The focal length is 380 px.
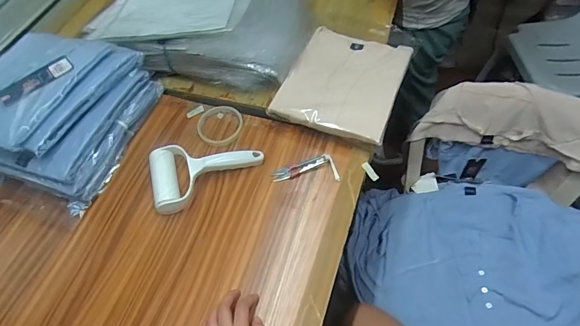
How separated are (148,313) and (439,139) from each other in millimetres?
759

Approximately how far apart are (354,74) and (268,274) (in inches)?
15.64

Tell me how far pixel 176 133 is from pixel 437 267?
670 millimetres

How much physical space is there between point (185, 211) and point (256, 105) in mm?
244

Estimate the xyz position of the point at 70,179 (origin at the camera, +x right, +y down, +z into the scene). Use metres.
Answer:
(-0.349, 0.027, 0.605)

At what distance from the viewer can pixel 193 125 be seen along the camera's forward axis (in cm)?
73.6

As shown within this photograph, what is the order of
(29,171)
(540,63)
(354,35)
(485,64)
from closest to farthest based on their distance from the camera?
1. (29,171)
2. (354,35)
3. (540,63)
4. (485,64)

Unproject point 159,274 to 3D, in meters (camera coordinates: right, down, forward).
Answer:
(-0.201, 0.172, 0.584)

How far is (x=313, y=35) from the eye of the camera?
81.0 centimetres

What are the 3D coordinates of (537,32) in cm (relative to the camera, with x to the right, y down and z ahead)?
(97.2, -51.3, 149.2)

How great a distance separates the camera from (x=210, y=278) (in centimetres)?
58.2

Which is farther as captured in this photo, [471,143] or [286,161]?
[471,143]

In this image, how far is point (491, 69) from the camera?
5.442ft

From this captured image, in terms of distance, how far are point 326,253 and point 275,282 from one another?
8.9cm

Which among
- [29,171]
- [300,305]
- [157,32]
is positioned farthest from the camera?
[157,32]

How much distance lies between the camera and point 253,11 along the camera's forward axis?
695mm

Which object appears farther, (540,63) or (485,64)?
(485,64)

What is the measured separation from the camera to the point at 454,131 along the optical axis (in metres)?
0.909

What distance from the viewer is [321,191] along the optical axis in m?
0.643

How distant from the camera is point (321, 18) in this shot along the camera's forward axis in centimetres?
88.4

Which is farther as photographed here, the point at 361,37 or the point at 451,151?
the point at 451,151

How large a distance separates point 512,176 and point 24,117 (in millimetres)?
1090

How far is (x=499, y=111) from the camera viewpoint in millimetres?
861
